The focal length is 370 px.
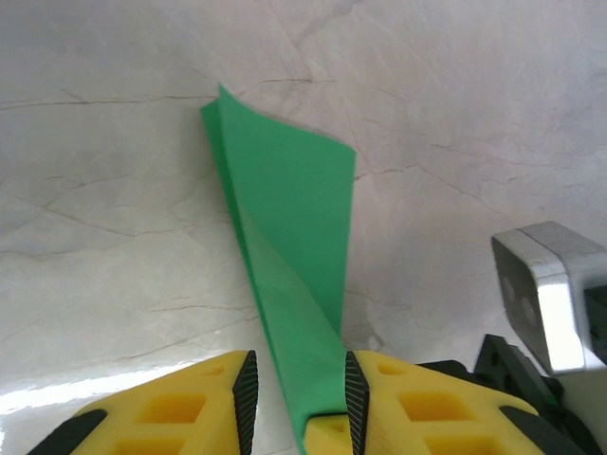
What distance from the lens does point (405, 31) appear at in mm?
202

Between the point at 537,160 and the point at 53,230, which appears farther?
the point at 537,160

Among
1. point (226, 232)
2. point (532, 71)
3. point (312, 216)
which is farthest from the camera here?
point (532, 71)

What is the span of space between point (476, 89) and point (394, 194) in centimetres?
9.5

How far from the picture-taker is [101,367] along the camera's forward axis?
145 millimetres

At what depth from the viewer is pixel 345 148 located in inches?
7.50

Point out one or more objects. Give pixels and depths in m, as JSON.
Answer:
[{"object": "green paper", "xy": [289, 217], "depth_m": 0.178}, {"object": "marbled tabletop", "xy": [114, 237], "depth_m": 0.142}]

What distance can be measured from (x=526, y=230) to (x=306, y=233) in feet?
0.305

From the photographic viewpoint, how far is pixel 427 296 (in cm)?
23.4

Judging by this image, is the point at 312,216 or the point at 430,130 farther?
the point at 430,130

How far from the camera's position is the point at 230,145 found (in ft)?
0.525

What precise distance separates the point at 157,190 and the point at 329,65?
101mm

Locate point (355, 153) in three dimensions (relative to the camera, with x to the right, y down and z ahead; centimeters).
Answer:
(3.0, -3.9, 19.4)

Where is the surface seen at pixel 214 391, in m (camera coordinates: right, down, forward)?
(-0.015, 0.030, 0.069)

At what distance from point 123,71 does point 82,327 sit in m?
0.097

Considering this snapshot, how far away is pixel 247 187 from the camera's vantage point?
0.166 metres

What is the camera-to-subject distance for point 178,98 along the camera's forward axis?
0.148 m

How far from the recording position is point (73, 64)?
0.423 ft
